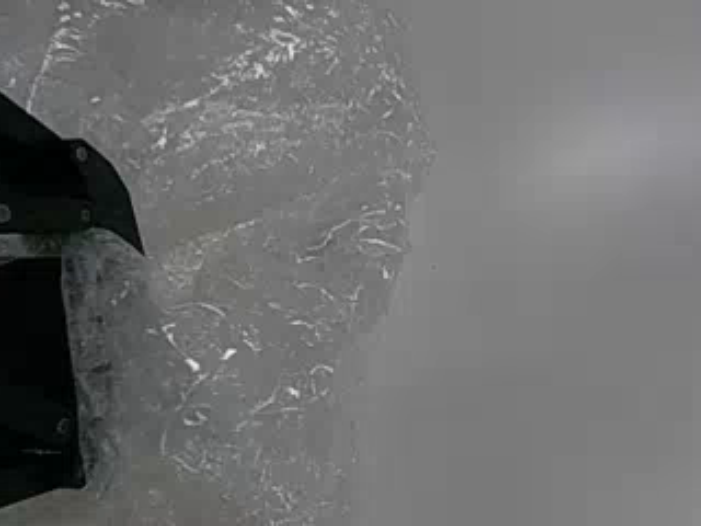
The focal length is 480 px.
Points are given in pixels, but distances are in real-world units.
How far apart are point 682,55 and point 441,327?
12.04 inches

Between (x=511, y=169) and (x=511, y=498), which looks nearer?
(x=511, y=498)

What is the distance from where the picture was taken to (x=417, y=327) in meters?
0.208

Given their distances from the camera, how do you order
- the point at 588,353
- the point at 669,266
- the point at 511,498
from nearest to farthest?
the point at 511,498 → the point at 588,353 → the point at 669,266

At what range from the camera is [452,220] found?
23.3cm

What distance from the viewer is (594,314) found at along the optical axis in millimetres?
243

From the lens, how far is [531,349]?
0.735 feet

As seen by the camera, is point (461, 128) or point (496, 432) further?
point (461, 128)

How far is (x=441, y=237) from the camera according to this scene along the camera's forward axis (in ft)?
0.745

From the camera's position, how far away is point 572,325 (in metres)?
0.236

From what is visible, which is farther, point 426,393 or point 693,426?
point 693,426

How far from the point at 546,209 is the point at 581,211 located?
2.4 cm

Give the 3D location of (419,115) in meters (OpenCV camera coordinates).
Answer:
(0.036, -0.077, 0.245)

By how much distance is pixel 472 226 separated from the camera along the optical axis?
9.28 inches

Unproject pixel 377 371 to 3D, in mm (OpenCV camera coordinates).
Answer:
(11, 45, 197)

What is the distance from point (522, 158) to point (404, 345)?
0.431ft

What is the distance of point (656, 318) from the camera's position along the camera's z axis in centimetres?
25.5

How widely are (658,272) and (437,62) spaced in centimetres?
17.3

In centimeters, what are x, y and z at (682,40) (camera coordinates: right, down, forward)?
(25.1, -16.9, 35.2)

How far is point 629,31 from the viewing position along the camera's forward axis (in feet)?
1.099

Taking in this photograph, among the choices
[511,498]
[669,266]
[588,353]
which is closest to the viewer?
[511,498]

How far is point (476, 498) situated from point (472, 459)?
15 mm

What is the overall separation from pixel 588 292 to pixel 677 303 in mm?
63
